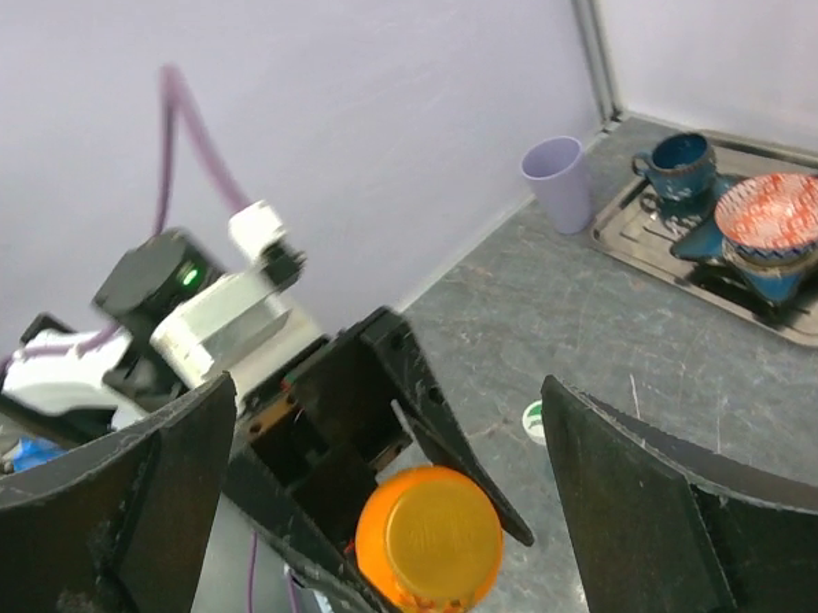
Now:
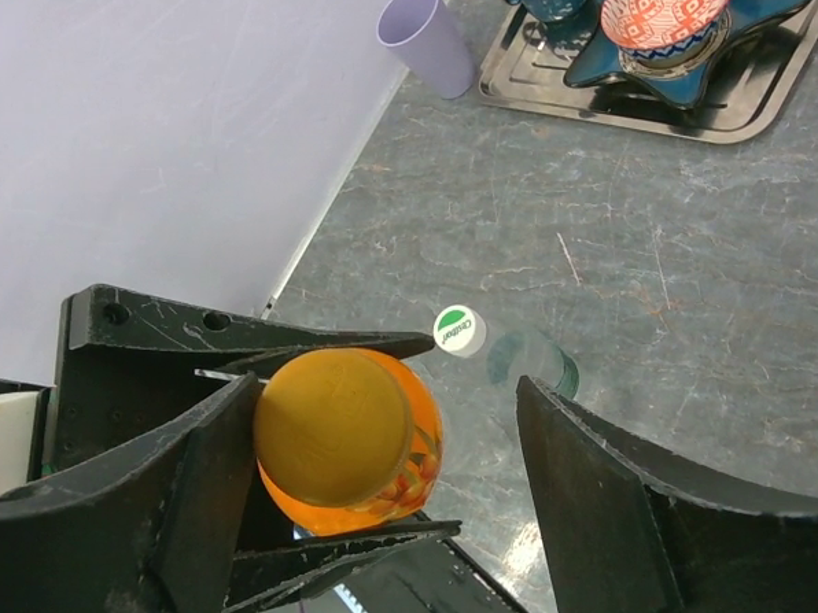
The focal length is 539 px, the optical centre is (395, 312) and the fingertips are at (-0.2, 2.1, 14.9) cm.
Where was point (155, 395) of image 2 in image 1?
[352, 397]
